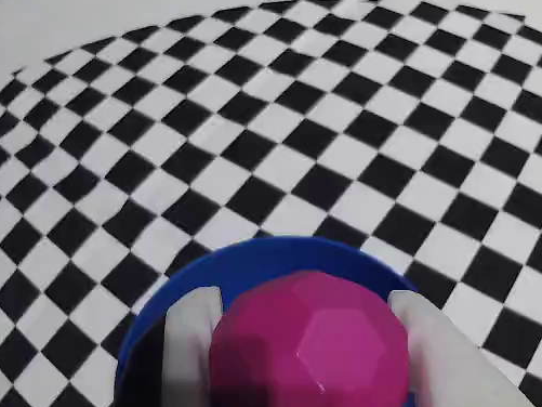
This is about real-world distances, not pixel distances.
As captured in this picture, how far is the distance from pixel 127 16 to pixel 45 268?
192 mm

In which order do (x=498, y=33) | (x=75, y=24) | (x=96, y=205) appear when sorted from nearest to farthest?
1. (x=96, y=205)
2. (x=498, y=33)
3. (x=75, y=24)

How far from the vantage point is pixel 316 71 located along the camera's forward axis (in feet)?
1.005

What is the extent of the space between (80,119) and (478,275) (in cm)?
22.0

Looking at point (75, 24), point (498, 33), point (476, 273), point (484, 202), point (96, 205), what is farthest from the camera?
point (75, 24)

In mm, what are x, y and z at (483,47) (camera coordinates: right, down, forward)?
(117, -89, 307)

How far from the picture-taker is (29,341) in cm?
22.8

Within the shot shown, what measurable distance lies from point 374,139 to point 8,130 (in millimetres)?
211

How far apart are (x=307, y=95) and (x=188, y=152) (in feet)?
0.218

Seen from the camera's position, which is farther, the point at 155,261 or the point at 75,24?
the point at 75,24

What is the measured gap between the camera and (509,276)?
8.65 inches

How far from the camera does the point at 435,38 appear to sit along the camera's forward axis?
1.032ft

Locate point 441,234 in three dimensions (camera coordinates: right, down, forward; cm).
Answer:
(7.0, 1.3, 23.6)

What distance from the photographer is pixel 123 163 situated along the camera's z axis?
0.928 ft

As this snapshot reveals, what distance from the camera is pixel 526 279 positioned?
0.218 meters

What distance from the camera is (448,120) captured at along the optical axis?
0.275 m

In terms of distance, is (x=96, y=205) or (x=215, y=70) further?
(x=215, y=70)

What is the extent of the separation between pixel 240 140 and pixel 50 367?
0.458 feet

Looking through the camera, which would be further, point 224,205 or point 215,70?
point 215,70

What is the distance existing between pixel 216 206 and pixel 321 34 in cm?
12.9

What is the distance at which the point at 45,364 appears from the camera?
221mm

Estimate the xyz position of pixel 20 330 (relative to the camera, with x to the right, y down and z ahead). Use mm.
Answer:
(-113, 55, 232)

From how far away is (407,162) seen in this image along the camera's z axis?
262mm
